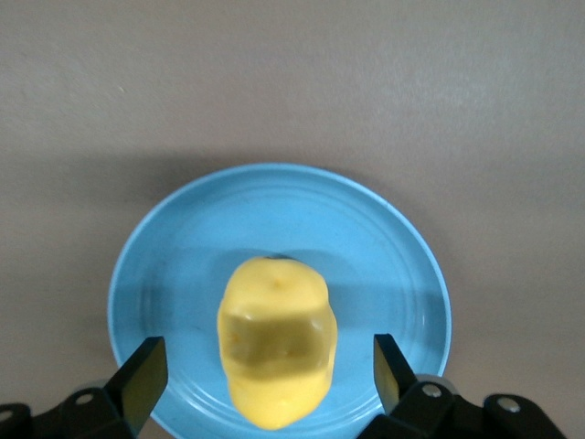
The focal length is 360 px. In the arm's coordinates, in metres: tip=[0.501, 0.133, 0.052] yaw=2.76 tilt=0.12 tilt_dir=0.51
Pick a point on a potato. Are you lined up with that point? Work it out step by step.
Potato: at (277, 352)
Spot straight below the gripper: (273, 340)
Error right in the picture ≈ 0.001 m
Error up in the picture ≈ -0.006 m
Picture right, in the arm's axes = (cos(yaw), sin(yaw)) = (cos(2.76), sin(2.76)) = (-0.928, 0.372)
Picture up, in the arm's axes = (-sin(yaw), cos(yaw)) = (-0.372, -0.928)
Move = error right × picture right + error up × picture up = 0.001 × (-0.928, 0.372) + (-0.006) × (-0.372, -0.928) = (0.001, 0.006) m
Target = tip + move = (0.501, 0.133) + (0.001, 0.006) = (0.502, 0.139) m
Distance to move = √(0.001² + 0.006²) = 0.006 m
Lined up (within 0.02 m)? 0.006 < 0.02, so yes
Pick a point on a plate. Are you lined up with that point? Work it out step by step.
Plate: at (292, 206)
Spot straight below the gripper: (273, 340)
Error right in the picture ≈ 0.008 m
Error up in the picture ≈ 0.059 m
Picture right, in the arm's axes = (cos(yaw), sin(yaw)) = (cos(2.76), sin(2.76)) = (-0.928, 0.372)
Picture up, in the arm's axes = (-sin(yaw), cos(yaw)) = (-0.372, -0.928)
Move = error right × picture right + error up × picture up = 0.008 × (-0.928, 0.372) + 0.059 × (-0.372, -0.928) = (-0.029, -0.052) m
Target = tip + move = (0.501, 0.133) + (-0.029, -0.052) = (0.472, 0.081) m
Distance to move = √((-0.029)² + (-0.052)²) = 0.060 m
Lined up (within 0.02 m)? 0.060 ≥ 0.02, so no
